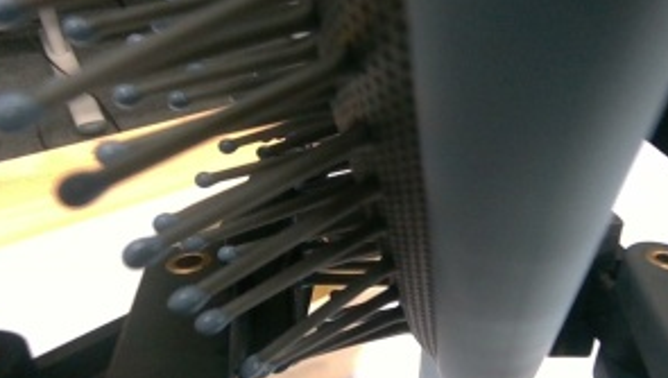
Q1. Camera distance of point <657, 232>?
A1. 39.7 centimeters

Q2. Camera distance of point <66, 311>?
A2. 29.6 centimeters

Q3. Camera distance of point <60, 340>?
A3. 28.4 centimeters

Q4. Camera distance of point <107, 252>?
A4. 32.7 centimeters

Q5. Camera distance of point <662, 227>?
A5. 40.1 centimeters

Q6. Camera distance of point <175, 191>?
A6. 37.0 centimeters

